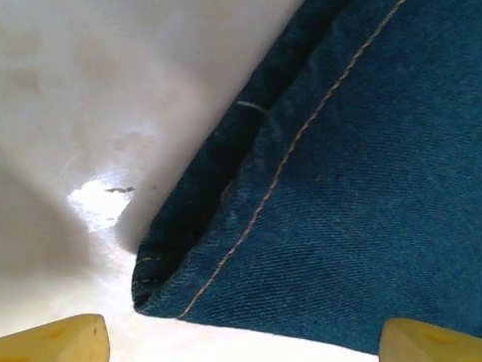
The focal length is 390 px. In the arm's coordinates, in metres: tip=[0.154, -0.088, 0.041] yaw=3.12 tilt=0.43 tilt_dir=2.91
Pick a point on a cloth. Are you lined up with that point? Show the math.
Cloth: at (379, 180)
Spot straight below the gripper: (214, 279)
Offset right in the picture ≈ 0.057 m
Offset up in the picture ≈ 0.018 m
Picture right, in the arm's axes = (cos(yaw), sin(yaw)) = (cos(3.12), sin(3.12)) = (-1.000, 0.022)
Picture up, in the arm's axes = (-sin(yaw), cos(yaw)) = (-0.022, -1.000)
Move = offset right × picture right + offset up × picture up = 0.057 × (-1.000, 0.022) + 0.018 × (-0.022, -1.000) = (-0.057, -0.017) m
Target = tip + move = (0.154, -0.088) + (-0.057, -0.017) = (0.097, -0.105) m
Length of the move = √((-0.057)² + (-0.017)²) = 0.059 m
Lined up (within 0.02 m)? 0.059 ≥ 0.02, so no
